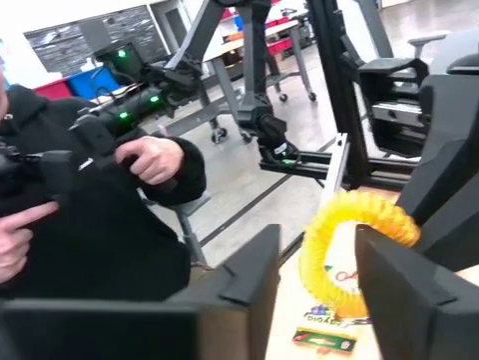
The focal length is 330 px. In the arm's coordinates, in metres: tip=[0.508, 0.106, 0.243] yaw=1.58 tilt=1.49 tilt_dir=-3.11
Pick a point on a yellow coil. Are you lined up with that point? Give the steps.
Yellow coil: pixel (364, 208)
Going straight down, the gripper lands at: (318, 239)
Offset right in the image ≈ 0.017 m
Offset up in the image ≈ -0.004 m
Image right, in the arm's axes = (cos(yaw), sin(yaw)) = (cos(1.58), sin(1.58)) = (-0.009, 1.000)
Image up, in the arm's axes = (-sin(yaw), cos(yaw)) = (-1.000, -0.009)
Move = offset right × image right + offset up × image up = 0.017 × (-0.009, 1.000) + (-0.004) × (-1.000, -0.009) = (0.004, 0.017) m
New position = tip + move = (0.508, 0.106) + (0.004, 0.017) = (0.512, 0.123) m
Distance to move = √(0.004² + 0.017²) = 0.017 m
Lined up (within 0.02 m)? 0.017 < 0.02, so yes
